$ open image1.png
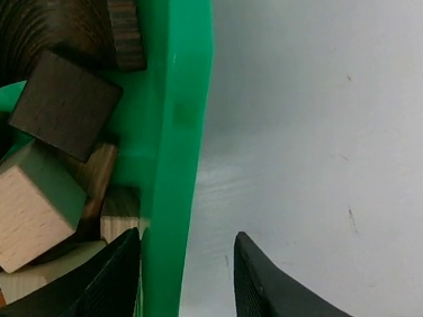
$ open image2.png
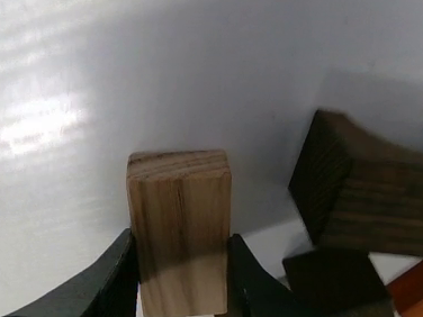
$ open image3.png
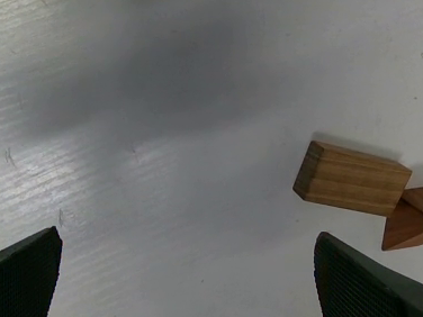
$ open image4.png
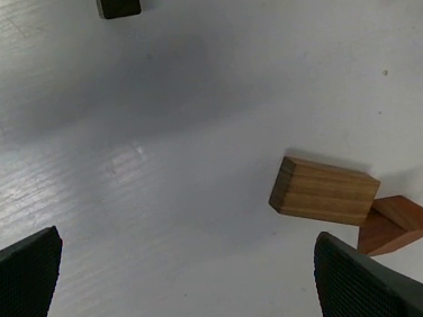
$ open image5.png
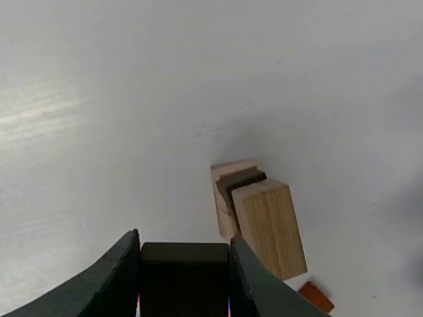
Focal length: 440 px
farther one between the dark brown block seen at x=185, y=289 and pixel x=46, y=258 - pixel x=46, y=258
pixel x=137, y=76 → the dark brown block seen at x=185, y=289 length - 24 cm
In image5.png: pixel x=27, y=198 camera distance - 34 cm
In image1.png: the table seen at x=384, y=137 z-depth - 20 cm
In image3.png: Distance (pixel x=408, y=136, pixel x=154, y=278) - 16 cm
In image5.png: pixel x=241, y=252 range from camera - 12 cm
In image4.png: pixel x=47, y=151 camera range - 21 cm
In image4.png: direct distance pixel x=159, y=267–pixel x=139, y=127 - 8 cm
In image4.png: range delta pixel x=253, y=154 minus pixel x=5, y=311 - 13 cm
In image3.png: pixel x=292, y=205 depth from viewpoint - 25 cm
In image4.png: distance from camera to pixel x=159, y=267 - 25 cm
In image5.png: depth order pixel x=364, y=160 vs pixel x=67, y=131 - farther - pixel x=364, y=160
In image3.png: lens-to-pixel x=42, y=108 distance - 20 cm
